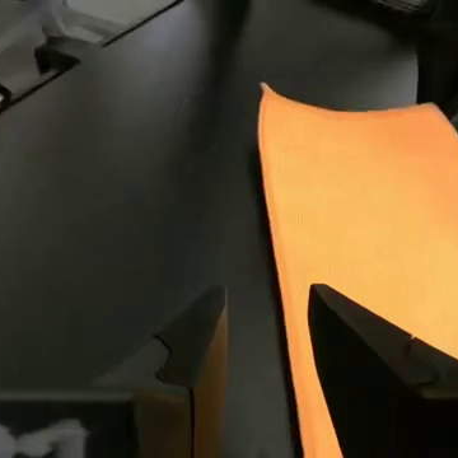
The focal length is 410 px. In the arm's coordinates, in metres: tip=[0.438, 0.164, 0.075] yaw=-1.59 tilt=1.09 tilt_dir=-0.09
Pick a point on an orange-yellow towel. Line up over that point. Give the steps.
Orange-yellow towel: at (393, 229)
Going straight down, the gripper lands at: (226, 400)
Offset right in the picture ~ 0.096 m
Offset up in the picture ~ 0.099 m
Picture right, in the arm's axes = (cos(yaw), sin(yaw)) = (cos(-1.59), sin(-1.59)) = (-0.019, -1.000)
Picture up, in the arm's axes = (-sin(yaw), cos(yaw)) = (1.000, -0.019)
Move = offset right * picture right + offset up * picture up = 0.096 * (-0.019, -1.000) + 0.099 * (1.000, -0.019) = (0.097, -0.098) m
New position = tip + move = (0.438, 0.164) + (0.097, -0.098) = (0.535, 0.066) m
Length of the move = sqrt(0.097**2 + (-0.098)**2) = 0.138 m
Lined up before moving (within 0.02 m)? 0.138 >= 0.02, so no
